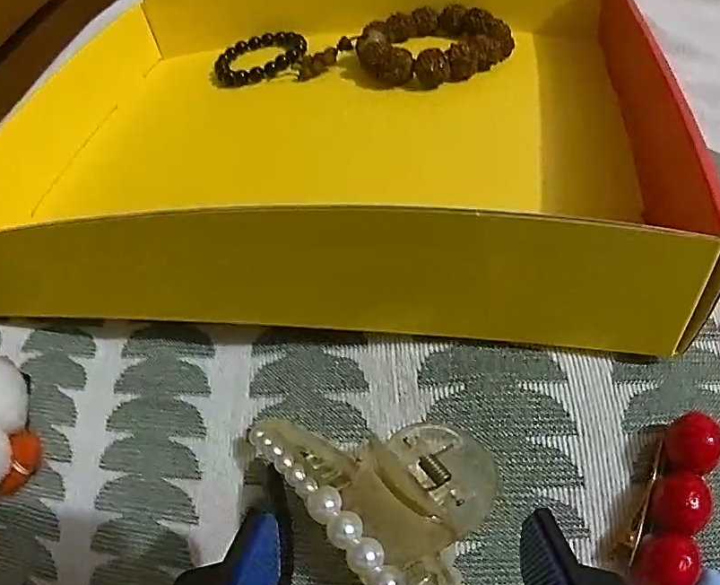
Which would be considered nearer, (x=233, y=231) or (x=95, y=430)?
(x=233, y=231)

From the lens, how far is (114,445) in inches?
7.91

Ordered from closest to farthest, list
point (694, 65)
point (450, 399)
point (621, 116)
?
point (450, 399) → point (621, 116) → point (694, 65)

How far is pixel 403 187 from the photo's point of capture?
23.3cm

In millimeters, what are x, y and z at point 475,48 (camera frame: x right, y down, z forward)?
(60, -135, 278)

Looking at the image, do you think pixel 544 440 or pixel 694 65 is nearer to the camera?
pixel 544 440

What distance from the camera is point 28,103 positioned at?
280 millimetres

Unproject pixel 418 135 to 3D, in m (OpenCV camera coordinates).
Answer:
(0.027, -0.075, 0.258)

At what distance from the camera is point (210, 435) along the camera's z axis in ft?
0.640

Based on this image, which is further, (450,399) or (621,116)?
(621,116)

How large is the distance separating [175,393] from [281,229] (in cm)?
9.0

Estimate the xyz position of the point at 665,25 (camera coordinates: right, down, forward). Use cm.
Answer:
(21.1, -20.2, 32.4)

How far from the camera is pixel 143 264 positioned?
0.188 metres

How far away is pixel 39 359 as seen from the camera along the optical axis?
234 millimetres

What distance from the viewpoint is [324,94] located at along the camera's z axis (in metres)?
0.299

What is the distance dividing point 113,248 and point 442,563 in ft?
0.488

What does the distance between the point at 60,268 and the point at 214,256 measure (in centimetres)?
7.5

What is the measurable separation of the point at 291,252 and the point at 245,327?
0.206 ft

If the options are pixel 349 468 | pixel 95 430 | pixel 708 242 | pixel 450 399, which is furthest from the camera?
pixel 95 430

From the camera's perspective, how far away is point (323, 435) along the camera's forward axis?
7.23 inches

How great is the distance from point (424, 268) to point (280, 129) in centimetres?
15.7

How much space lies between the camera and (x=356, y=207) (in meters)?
0.150

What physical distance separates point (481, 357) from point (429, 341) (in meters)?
0.019
